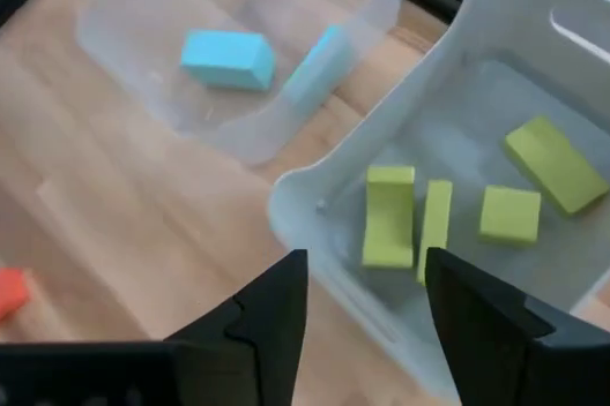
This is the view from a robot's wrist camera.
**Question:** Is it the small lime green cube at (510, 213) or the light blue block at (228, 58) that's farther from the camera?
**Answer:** The light blue block is further away.

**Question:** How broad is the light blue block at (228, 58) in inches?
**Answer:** Maybe 1.6 inches.

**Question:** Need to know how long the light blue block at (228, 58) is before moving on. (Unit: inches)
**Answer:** It measures roughly 2.6 inches.

